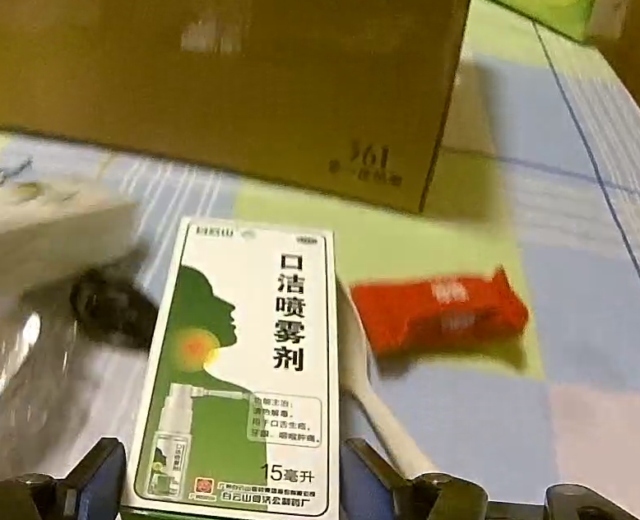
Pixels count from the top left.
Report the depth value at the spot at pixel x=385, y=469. It's 4.4 inches away.
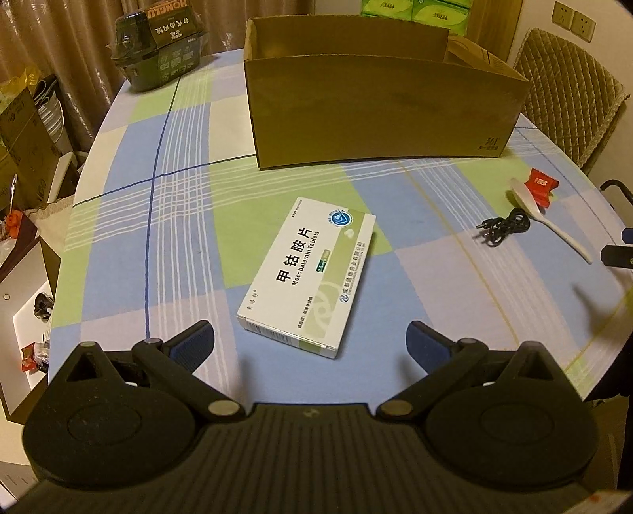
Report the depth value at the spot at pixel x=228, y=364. It's 7.4 inches away.
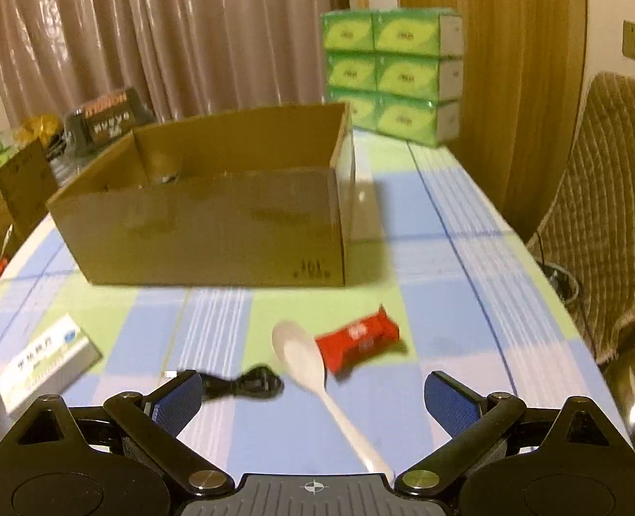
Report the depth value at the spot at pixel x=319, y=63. It's 54.3 inches away.
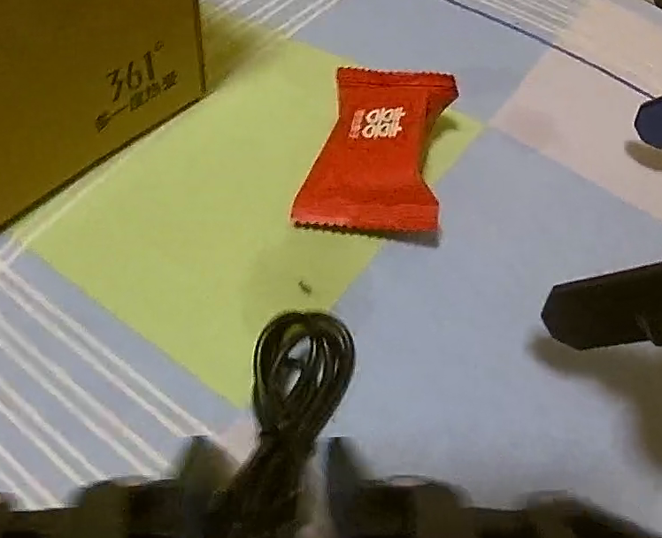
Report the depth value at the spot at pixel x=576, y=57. It's 10.9 inches away.
